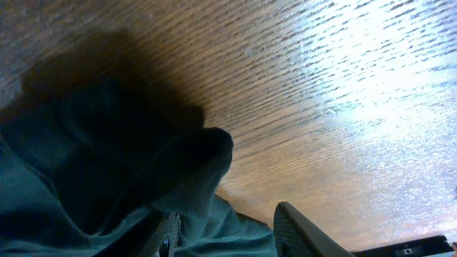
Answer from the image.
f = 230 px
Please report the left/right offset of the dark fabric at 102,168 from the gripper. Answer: 5 cm left, approximately.
